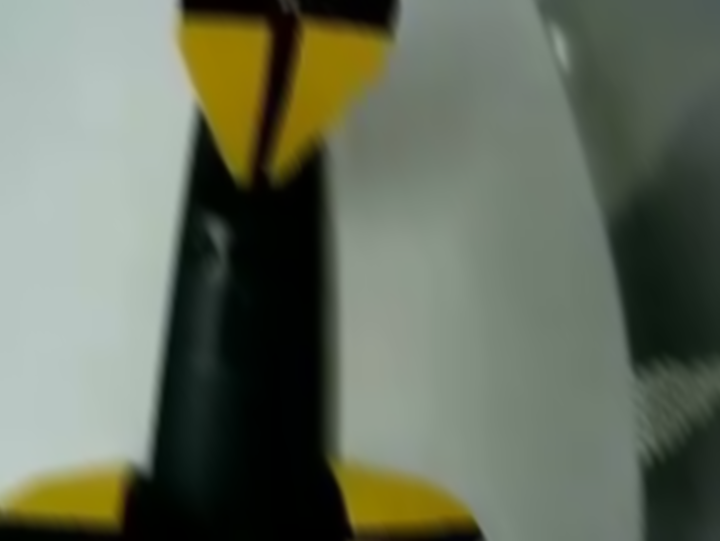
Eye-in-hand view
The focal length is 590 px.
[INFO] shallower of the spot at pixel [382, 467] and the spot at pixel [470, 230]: The spot at pixel [382, 467].
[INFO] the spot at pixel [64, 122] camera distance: 17.4 cm.
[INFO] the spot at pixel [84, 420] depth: 13.0 cm.
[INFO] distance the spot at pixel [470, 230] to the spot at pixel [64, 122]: 13.7 cm.
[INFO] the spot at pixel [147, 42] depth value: 19.9 cm.
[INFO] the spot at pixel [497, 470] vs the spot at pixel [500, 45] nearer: The spot at pixel [497, 470].
